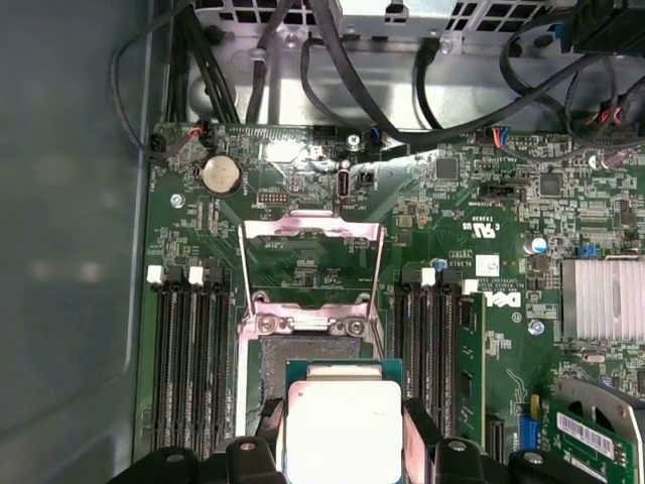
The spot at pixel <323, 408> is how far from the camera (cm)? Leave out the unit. 14.8
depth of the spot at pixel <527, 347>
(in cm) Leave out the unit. 21.4
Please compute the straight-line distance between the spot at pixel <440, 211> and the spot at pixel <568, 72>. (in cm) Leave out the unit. 9.6
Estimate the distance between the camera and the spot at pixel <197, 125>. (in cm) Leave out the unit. 20.1
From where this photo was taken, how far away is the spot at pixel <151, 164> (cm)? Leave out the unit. 21.8
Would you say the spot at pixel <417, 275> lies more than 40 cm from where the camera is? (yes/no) no
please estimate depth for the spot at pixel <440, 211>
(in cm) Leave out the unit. 21.9
